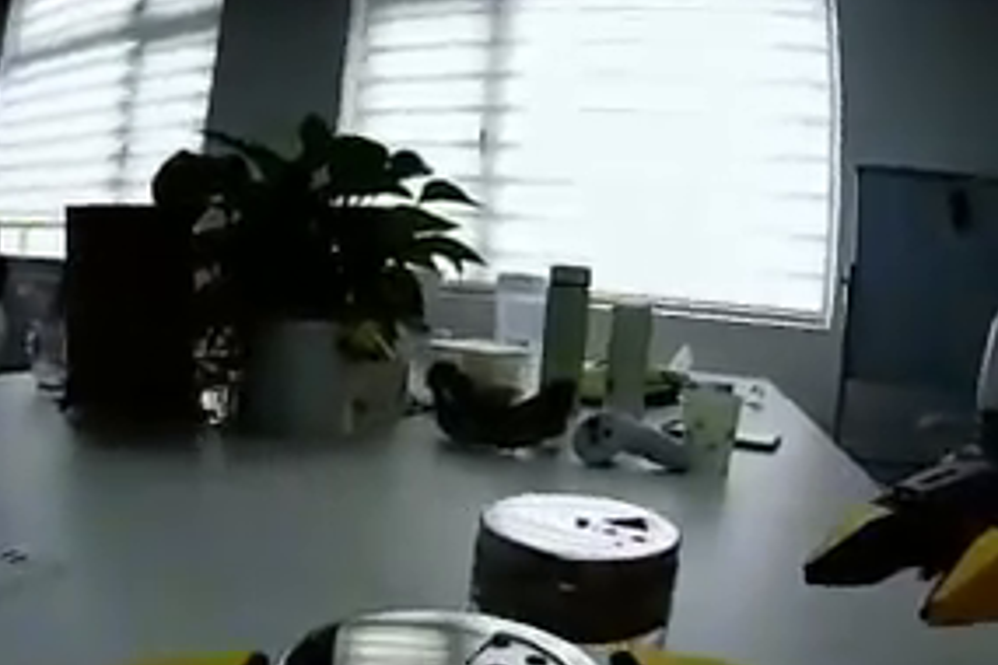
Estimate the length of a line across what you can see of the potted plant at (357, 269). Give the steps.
Actual span ≈ 32.1 cm
Endpoints: (197, 298), (470, 250)
Span in the image = √((470 - 197)² + (298 - 250)²) = 277 px
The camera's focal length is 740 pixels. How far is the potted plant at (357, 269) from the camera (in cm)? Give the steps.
Distance from the camera = focal length × actual span / span in the image = 740 × 32.1 / 277 = 85.8 cm
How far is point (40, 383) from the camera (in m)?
0.906
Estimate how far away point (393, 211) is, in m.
0.828
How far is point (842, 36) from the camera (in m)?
2.025
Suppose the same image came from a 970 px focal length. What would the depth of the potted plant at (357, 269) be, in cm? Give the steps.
Distance from the camera = focal length × actual span / span in the image = 970 × 32.1 / 277 = 112.4 cm
